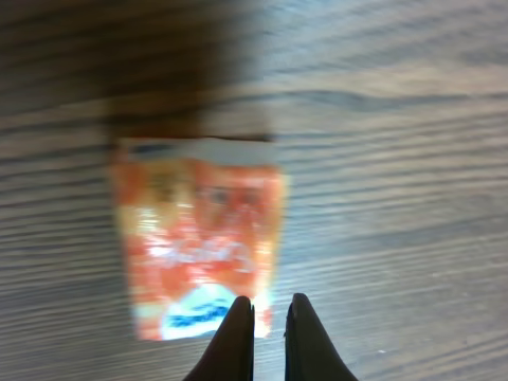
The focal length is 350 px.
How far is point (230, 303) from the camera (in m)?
0.148
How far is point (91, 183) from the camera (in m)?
0.122
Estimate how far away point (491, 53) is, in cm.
11.8
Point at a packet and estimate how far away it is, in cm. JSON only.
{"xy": [201, 185], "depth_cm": 12.1}
